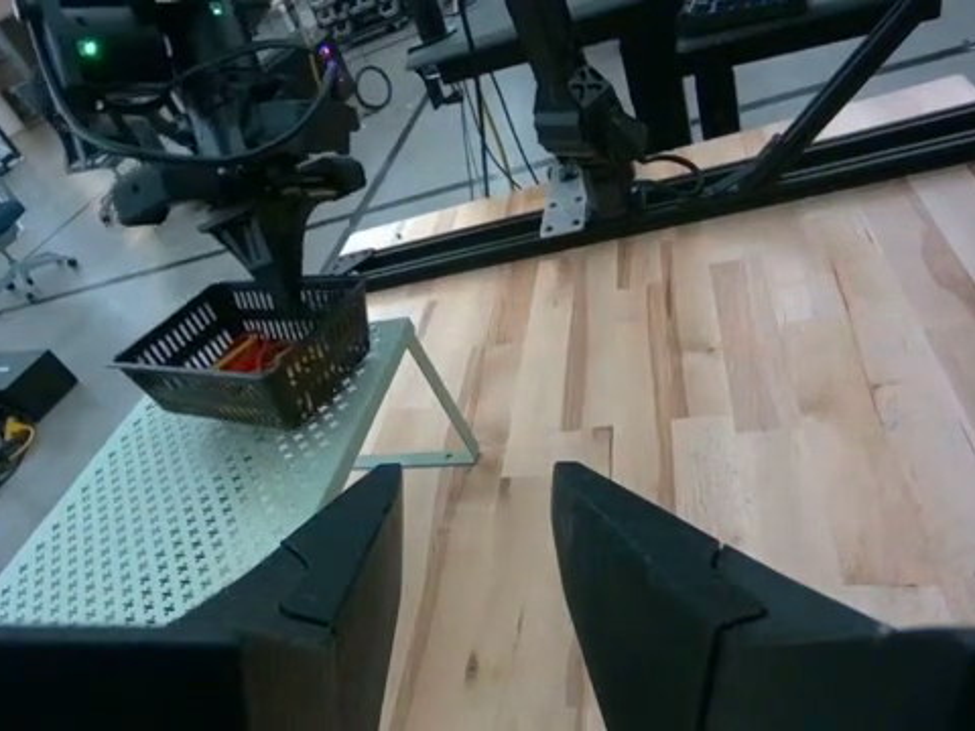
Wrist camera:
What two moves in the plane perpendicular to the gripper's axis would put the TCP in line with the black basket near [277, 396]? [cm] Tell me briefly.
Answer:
Shift 10 cm left and 10 cm down.
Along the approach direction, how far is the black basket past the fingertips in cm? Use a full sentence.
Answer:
In the gripper's forward direction, the gap from the tips to the black basket measures 27 cm.
